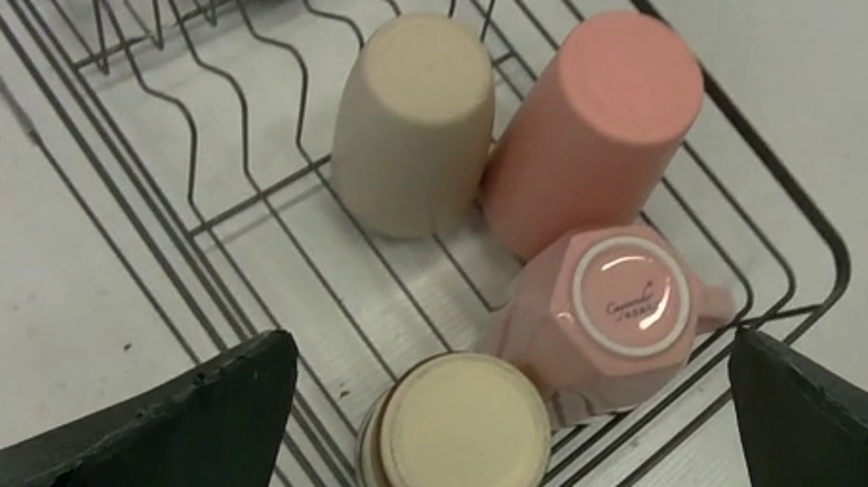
If a tape measure were stretched from the beige cup at x=414, y=120 to the pink mug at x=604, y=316, which way would it unroll in the image, left or right?
right
Tallying items from right to left across the image, does the pink mug get tallied before the beige cup at x=414, y=120?
yes
Of left or right, which half of the picture lacks the pink cup at x=596, y=134?
left
